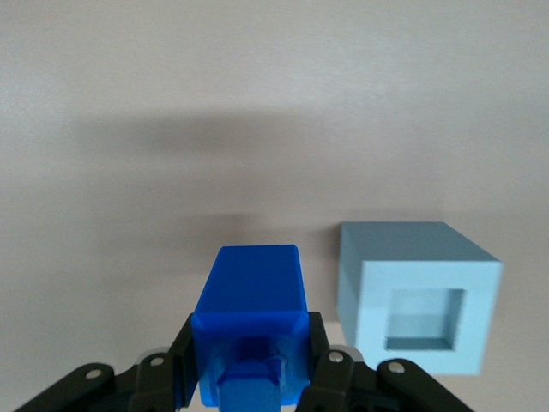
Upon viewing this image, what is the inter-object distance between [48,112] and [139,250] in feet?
0.444

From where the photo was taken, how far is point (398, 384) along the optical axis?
3.58 inches

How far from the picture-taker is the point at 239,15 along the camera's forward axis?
0.805 feet

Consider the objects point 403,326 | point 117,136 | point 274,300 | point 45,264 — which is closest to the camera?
point 274,300

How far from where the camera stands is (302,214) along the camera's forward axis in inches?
11.39

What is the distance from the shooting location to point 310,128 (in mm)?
269

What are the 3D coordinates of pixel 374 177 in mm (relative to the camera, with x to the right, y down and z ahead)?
(81, -25, 280)

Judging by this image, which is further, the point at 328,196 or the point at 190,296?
the point at 190,296

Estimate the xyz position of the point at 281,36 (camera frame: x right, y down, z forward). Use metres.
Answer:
(0.003, -0.129, 0.249)

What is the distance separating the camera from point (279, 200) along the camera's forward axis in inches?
11.25

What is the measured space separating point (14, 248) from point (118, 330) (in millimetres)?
122

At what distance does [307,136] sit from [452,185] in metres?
0.132

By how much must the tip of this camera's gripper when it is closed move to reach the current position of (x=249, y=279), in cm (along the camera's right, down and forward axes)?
(-0.4, -1.8, 0.6)

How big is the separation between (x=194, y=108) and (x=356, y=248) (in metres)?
0.167

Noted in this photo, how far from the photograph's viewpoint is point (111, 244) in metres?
0.298

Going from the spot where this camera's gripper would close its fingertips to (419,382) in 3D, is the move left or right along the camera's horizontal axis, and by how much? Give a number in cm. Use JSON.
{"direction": "right", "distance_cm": 4.9}

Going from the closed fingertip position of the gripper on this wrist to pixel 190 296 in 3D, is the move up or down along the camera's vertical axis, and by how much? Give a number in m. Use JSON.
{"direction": "down", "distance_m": 0.032}

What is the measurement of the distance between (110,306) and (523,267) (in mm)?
392

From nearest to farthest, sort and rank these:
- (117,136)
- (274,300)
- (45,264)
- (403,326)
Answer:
(274,300) → (403,326) → (117,136) → (45,264)

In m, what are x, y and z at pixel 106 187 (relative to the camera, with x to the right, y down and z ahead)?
(-0.148, -0.016, 0.283)

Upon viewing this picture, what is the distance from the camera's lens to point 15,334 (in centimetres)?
32.5

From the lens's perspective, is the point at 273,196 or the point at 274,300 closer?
the point at 274,300

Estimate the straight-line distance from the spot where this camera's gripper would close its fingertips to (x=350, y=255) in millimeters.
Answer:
121

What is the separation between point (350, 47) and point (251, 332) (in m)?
0.219

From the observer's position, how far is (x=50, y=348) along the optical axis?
0.330 metres

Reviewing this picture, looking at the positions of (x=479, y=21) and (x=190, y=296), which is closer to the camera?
(x=479, y=21)

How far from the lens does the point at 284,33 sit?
0.249 m
